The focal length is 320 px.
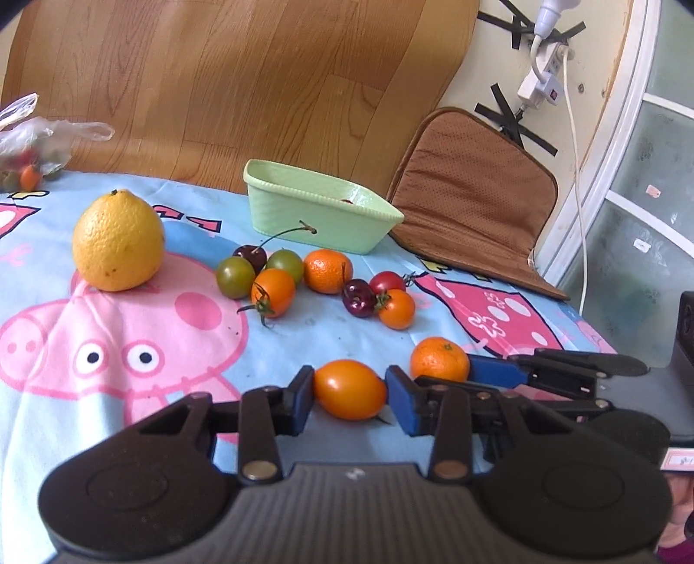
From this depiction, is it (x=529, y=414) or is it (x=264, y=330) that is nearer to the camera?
(x=529, y=414)

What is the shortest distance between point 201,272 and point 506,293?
0.374m

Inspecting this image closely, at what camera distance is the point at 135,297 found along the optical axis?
0.539ft

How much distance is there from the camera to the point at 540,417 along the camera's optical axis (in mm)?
77

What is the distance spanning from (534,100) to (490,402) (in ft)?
1.850

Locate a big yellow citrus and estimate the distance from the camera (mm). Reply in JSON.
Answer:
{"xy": [117, 241], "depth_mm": 141}

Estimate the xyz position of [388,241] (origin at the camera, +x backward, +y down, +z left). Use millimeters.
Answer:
(-430, -77, -45)

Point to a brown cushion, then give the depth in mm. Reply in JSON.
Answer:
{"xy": [473, 195], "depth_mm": 525}

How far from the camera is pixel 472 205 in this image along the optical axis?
538 millimetres

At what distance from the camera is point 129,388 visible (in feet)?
0.383

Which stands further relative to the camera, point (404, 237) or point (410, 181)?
point (410, 181)

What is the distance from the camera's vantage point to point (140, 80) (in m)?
0.296

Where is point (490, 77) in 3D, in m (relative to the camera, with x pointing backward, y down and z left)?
(-0.417, -0.373, -0.229)

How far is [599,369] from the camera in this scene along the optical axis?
0.154 m

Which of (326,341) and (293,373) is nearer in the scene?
(293,373)

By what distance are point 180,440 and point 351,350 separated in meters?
0.142

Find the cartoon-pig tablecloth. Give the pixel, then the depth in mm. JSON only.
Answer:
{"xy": [130, 382], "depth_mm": 120}

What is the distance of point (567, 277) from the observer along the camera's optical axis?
0.619 m

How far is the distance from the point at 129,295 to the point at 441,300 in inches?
10.18

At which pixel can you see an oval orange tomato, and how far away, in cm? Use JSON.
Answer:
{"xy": [349, 388], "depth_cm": 13.6}

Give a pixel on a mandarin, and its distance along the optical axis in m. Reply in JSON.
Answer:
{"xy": [328, 271], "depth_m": 0.232}

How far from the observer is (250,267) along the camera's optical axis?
20.0 centimetres
